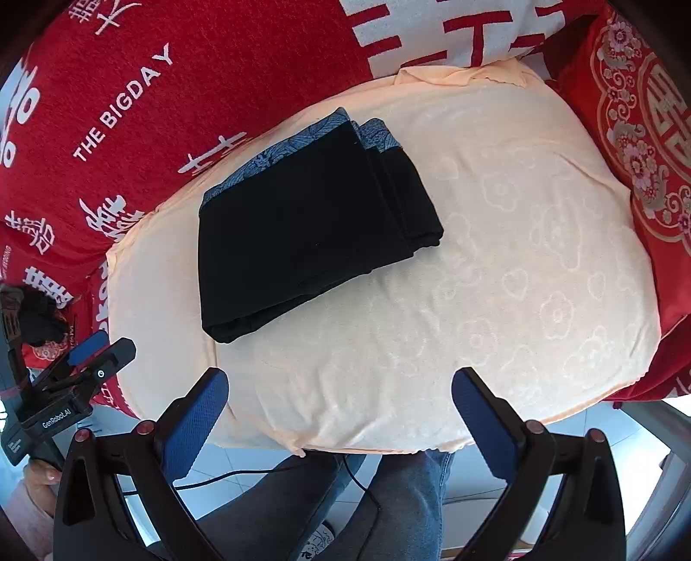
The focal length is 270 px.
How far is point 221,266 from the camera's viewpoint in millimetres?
296

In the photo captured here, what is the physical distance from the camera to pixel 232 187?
0.986ft

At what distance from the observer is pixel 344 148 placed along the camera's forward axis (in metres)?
0.238

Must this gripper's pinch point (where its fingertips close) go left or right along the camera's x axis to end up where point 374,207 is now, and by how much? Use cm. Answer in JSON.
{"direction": "right", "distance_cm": 3.0}

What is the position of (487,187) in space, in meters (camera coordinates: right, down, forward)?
(0.167, -0.122, 0.244)

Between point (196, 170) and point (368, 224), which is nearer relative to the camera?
point (368, 224)

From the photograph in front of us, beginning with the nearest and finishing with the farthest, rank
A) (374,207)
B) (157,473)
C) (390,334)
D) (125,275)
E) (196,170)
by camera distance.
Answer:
1. (157,473)
2. (374,207)
3. (390,334)
4. (196,170)
5. (125,275)

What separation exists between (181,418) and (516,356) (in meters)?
0.288

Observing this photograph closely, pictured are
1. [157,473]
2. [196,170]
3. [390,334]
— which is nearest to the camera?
[157,473]

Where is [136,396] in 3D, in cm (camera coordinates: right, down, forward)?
(-51.4, 25.5, 49.1)

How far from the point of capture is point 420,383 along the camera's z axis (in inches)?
10.49

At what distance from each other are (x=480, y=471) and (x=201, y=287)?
980 mm

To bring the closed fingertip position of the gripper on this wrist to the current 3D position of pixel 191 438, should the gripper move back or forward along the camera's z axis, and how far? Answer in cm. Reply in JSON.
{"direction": "back", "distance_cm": 6.0}

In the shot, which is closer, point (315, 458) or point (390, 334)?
point (390, 334)

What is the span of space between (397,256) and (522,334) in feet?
0.529

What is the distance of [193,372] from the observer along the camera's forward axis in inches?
16.04

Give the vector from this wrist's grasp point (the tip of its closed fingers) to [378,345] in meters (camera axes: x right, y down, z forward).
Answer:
(0.043, 0.017, 0.152)

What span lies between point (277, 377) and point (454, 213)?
0.293 metres

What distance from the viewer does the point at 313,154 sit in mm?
255

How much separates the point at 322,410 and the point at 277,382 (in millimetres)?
72

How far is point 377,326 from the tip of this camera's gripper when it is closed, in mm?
158

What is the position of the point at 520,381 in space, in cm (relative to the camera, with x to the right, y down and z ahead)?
(19.7, 9.2, 22.6)

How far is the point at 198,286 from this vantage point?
422 mm

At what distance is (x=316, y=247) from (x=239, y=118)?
10.27 inches

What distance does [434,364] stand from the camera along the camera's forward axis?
0.855 feet

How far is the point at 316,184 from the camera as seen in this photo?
24.9 centimetres

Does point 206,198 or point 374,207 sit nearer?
point 374,207
